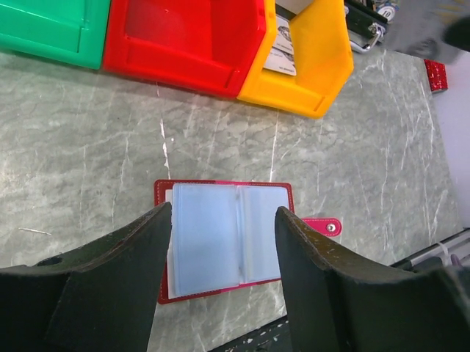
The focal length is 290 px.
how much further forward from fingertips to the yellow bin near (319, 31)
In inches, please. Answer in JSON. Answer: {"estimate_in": 10.6}
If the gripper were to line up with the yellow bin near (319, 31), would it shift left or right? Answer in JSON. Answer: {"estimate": "right"}
